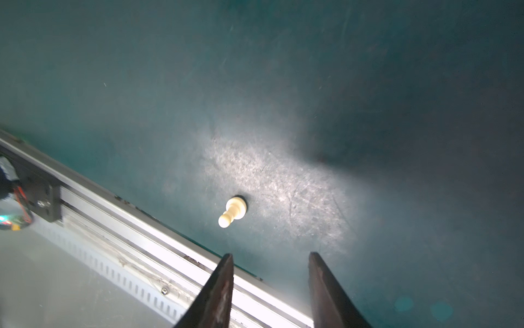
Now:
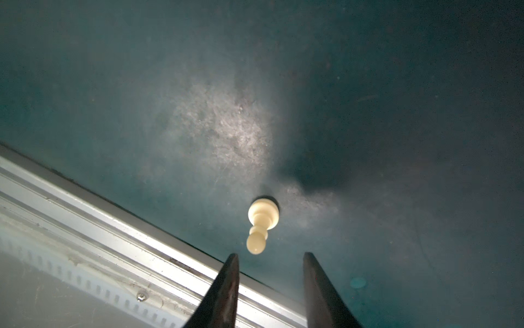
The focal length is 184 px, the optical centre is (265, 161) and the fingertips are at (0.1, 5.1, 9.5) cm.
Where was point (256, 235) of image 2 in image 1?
[226, 216]
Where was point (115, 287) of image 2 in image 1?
[147, 284]
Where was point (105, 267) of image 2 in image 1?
[141, 266]
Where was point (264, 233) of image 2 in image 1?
[231, 216]
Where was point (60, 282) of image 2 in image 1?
[112, 284]
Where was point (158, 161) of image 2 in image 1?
[173, 180]
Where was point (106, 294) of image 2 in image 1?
[141, 293]
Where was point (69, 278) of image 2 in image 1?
[118, 280]
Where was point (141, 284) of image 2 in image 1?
[164, 280]
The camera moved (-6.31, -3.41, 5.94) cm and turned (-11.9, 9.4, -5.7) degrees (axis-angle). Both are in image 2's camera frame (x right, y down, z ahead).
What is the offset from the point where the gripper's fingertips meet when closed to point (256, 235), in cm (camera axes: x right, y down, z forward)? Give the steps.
Same point in image 1: (226, 216)
Lens distortion: small
Without the rotation = (226, 216) rotated by (11.9, -9.4, 5.7) degrees = (192, 172)
Disparity in x = 192 - 256 = -64 px
Pixels from centre = 192 - 265 = -73 px
Depth = (focal length * move right - pixels from centre * move ahead) / disparity = (184 * (-6.31) - (-73) * 5.94) / (-64) = (-1161.04 - (-433.62)) / (-64) = -727.42 / (-64) = 11.4 cm
Right of the camera ~ -0.5 cm
Down from the camera ~ 4.3 cm
From the fingertips = (right, down, depth) - fingertips = (-0.5, 4.3, 11.4) - (0.1, 5.1, 9.5) = (-0.6, -0.8, 1.9) cm
Would closing now pinch that exact spot? no
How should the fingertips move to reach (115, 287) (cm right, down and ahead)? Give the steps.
Same point in image 1: (147, 284)
Lens distortion: small
Without the rotation = (147, 284) rotated by (11.9, -9.4, 5.7) degrees = (105, 233)
Disparity in y = 233 - 287 = -54 px
Pixels from centre = 233 - 161 = 72 px
Depth = (focal length * move down - pixels from centre * move ahead) / disparity = (184 * (-3.41) - 72 * 5.94) / (-54) = (-627.44 - 427.68) / (-54) = -1055.12 / (-54) = 19.5 cm
Right of the camera ~ -15.9 cm
Down from the camera ~ 12.5 cm
From the fingertips = (right, down, depth) - fingertips = (-15.9, 12.5, 19.5) - (0.1, 5.1, 9.5) = (-16.0, 7.4, 10.0) cm
Would closing now pinch that exact spot? no
